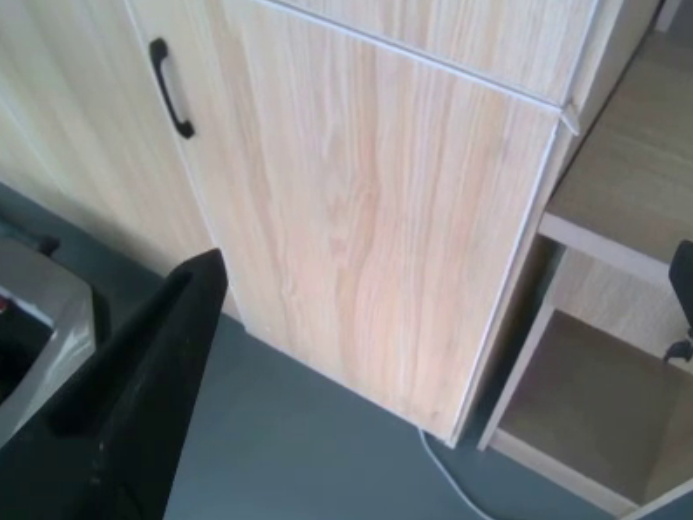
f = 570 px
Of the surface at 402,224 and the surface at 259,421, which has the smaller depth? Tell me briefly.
the surface at 402,224

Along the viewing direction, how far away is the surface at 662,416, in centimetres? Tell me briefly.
93.5 centimetres or so.

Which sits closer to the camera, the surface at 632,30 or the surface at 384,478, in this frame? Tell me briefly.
Should be the surface at 632,30.

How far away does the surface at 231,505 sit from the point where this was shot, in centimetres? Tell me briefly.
I'd say 100.6 centimetres.

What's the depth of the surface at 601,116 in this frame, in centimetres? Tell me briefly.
About 54.6 centimetres from the camera.

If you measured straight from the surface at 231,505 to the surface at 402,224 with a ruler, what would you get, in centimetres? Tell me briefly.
Looks like 68.1 centimetres.

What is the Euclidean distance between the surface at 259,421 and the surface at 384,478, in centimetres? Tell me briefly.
I get 26.4 centimetres.

